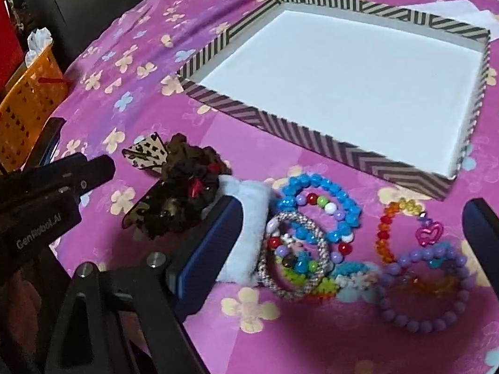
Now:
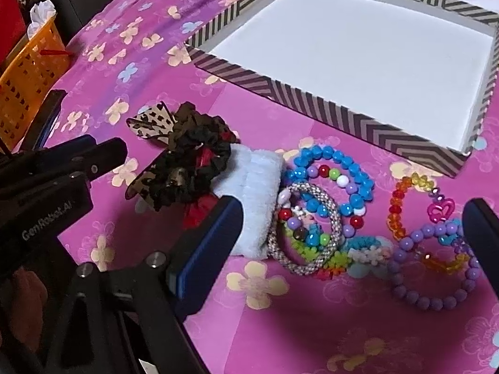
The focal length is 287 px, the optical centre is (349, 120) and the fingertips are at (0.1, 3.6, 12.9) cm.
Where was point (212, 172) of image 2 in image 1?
[202, 204]
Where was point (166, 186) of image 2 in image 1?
[159, 216]
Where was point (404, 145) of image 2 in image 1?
[389, 171]
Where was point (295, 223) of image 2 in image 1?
[284, 251]
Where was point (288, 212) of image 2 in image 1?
[277, 240]
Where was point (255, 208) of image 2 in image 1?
[244, 237]
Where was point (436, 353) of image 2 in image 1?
out of view
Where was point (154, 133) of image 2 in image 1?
[149, 164]
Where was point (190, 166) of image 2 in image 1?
[182, 197]
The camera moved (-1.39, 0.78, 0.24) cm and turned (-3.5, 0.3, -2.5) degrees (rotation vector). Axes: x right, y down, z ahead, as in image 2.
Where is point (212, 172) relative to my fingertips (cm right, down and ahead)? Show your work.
In image 1: (202, 204)
Lens distortion: too large to triangulate
Estimated depth ~ 16.7 cm
Right of the camera ~ -8.8 cm
Down from the camera ~ 3.4 cm
From the fingertips = (right, down, depth) - fingertips = (-8.8, 3.4, 16.7) - (0.1, 3.6, 12.9) = (-8.9, -0.2, 3.8) cm
Between the fingers? no
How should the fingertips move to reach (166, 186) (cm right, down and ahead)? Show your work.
In image 1: (159, 216)
Lens distortion: too large to triangulate
Estimated depth ~ 17.1 cm
Right of the camera ~ -13.2 cm
Down from the camera ~ 4.8 cm
From the fingertips = (right, down, depth) - fingertips = (-13.2, 4.8, 17.1) - (0.1, 3.6, 12.9) = (-13.3, 1.2, 4.2) cm
Between the fingers? no
